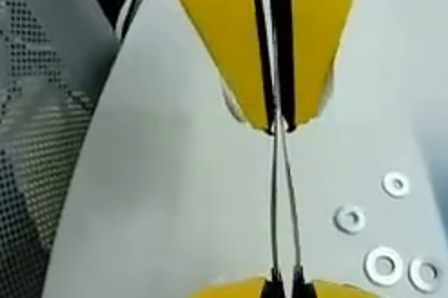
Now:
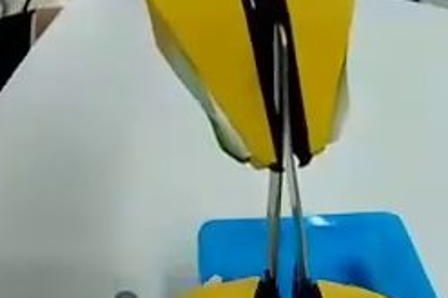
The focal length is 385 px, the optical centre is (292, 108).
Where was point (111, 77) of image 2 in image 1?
out of view
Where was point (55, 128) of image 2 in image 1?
hidden
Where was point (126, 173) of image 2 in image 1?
[344, 56]
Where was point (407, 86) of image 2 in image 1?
out of view
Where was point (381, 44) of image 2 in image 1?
out of view
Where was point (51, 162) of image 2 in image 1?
hidden
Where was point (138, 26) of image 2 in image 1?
out of view
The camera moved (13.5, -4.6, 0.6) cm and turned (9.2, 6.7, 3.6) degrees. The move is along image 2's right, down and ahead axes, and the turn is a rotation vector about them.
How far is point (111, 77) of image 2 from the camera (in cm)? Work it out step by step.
In image 1: out of view, so can't triangulate
Depth ≈ 38.4 cm
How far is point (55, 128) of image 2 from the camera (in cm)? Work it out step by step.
In image 1: hidden, so can't triangulate
Depth ≈ 30.3 cm
